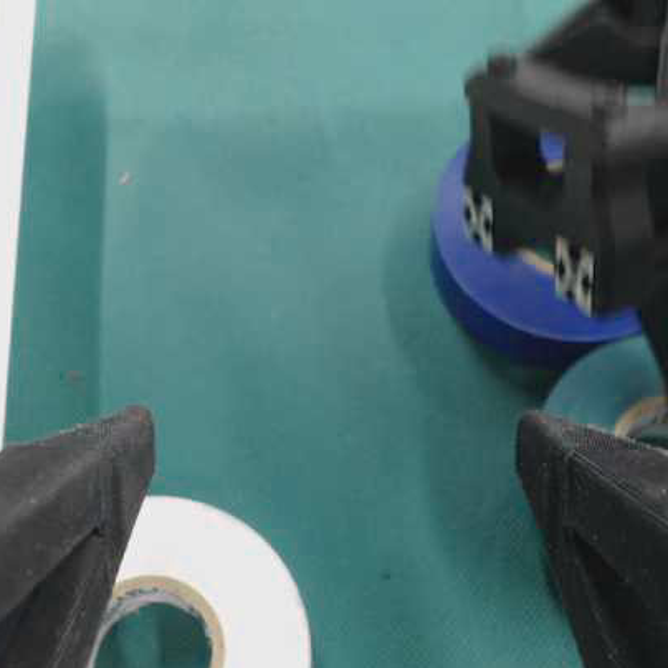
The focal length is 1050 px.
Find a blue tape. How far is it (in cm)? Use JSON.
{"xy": [501, 298], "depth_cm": 27.8}
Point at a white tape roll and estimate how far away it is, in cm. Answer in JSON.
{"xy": [194, 554], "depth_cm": 25.0}
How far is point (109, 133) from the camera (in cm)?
32.0
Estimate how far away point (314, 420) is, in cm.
28.3
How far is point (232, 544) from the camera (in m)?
0.250
